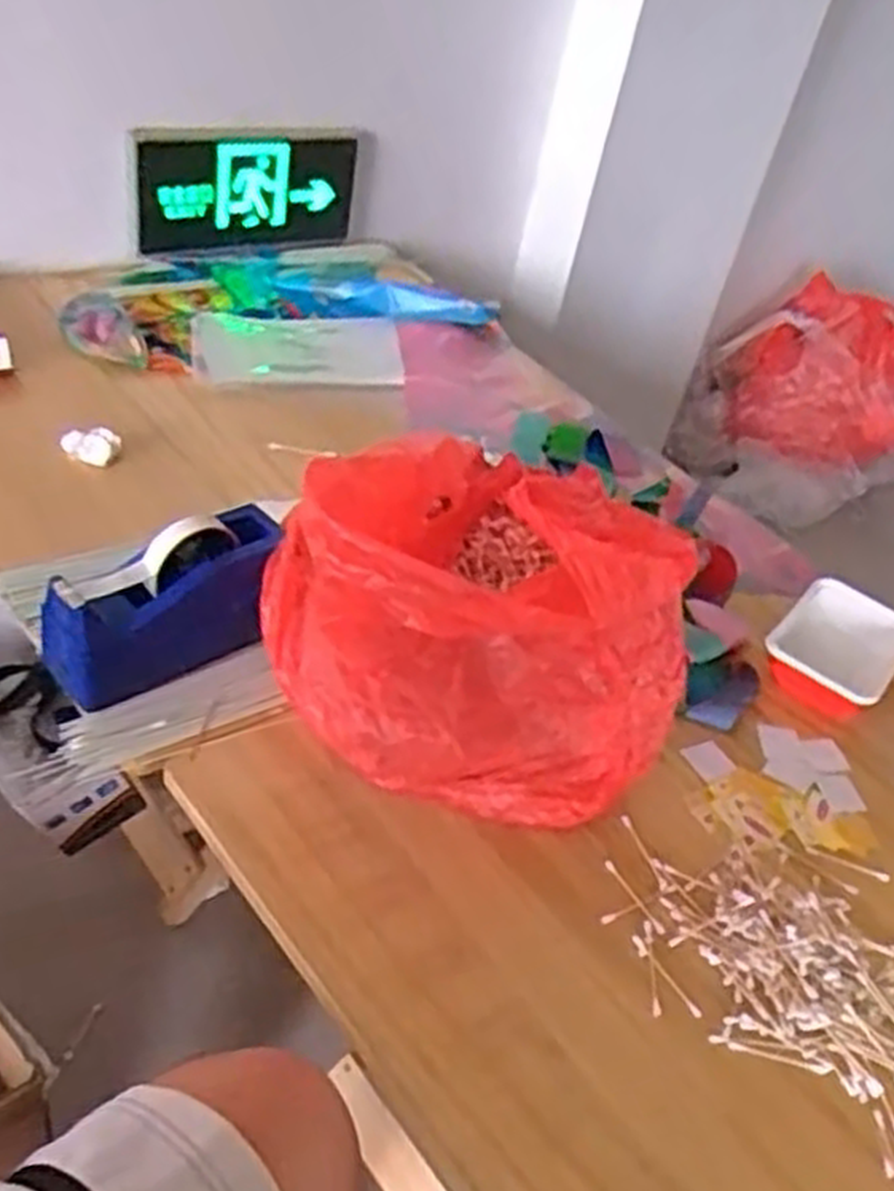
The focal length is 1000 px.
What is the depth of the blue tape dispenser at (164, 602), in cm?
81.1
